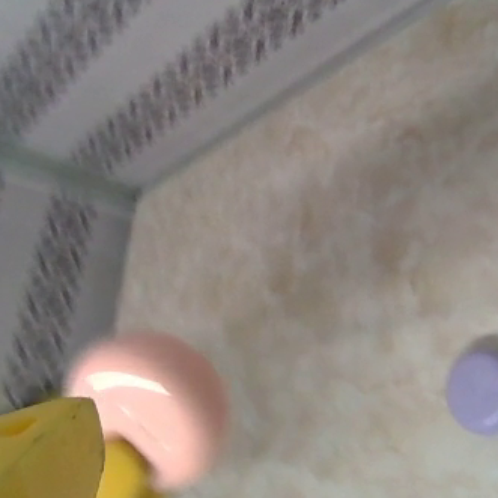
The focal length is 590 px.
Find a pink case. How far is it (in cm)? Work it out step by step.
Location: (149, 408)
Edge pixels: (101, 342), (214, 456)
Size in the image = √((214 - 101)² + (456 - 342)²) = 161 px
True size ≈ 4.5 cm
Depth = focal length · true size / size in the image = 590 · 4.5 / 161 = 16.5 cm
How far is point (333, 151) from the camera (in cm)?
55.8
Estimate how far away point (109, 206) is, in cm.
91.3
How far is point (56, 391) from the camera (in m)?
0.783
